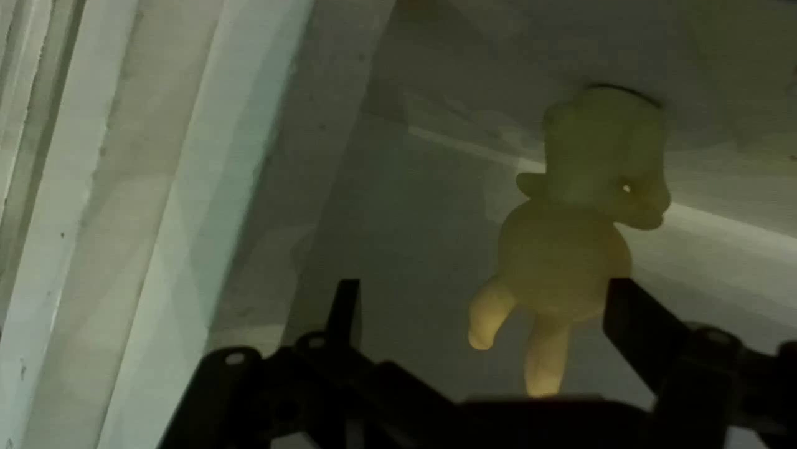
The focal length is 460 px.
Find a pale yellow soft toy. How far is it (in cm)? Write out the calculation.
Position in the image: (601, 188)
Edge pixels: (531, 332), (636, 93)
Span in pixels = sqrt((636 - 531)**2 + (332 - 93)**2) = 261 px
Physical span ~ 10.1 cm
Distance = focal length * physical span / span in pixels = 460 * 10.1 / 261 = 17.8 cm
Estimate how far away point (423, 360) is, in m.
0.531
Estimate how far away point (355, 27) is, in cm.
12.8
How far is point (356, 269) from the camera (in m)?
0.592
